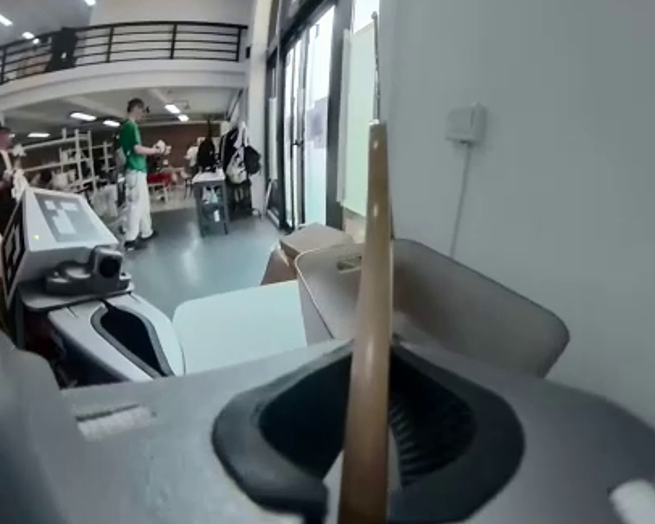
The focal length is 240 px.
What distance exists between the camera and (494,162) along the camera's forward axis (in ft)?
1.36

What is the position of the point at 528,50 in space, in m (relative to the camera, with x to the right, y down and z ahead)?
(0.379, -0.407, 0.260)

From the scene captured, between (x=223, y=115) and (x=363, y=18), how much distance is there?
406.2 centimetres

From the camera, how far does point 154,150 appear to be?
159.15 inches

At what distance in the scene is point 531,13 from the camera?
0.22m

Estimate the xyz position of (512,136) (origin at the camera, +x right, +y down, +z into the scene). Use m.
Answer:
(0.370, -0.249, 0.360)

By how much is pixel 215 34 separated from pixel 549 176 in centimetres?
578.1

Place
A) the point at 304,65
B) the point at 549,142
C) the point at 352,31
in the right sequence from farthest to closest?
the point at 304,65 → the point at 352,31 → the point at 549,142

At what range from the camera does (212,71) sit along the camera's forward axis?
3602 mm

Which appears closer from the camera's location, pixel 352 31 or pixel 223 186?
pixel 352 31

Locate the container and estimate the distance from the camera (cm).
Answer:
(471, 302), 37.0 cm

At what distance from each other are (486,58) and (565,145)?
272 mm

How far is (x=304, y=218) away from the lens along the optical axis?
8.613ft

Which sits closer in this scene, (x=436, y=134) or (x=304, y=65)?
(x=436, y=134)

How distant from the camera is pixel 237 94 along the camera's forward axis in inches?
160.05

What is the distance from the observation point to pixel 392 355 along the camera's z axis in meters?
0.09

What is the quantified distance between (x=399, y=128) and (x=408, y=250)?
427 mm

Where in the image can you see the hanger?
[370, 342]

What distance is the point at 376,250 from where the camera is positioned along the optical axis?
0.364 feet
